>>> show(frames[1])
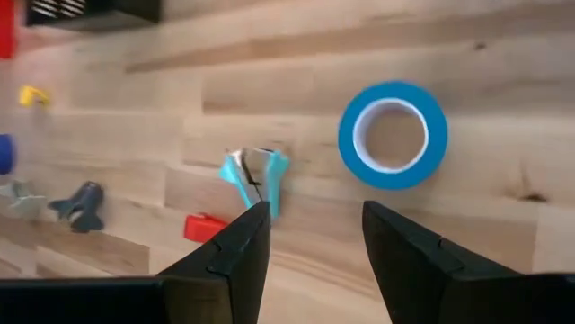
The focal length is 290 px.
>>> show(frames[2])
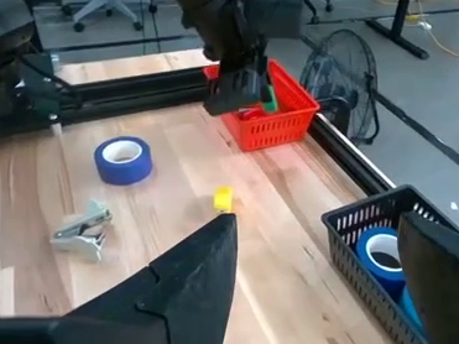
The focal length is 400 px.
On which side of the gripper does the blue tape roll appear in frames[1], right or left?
Right.
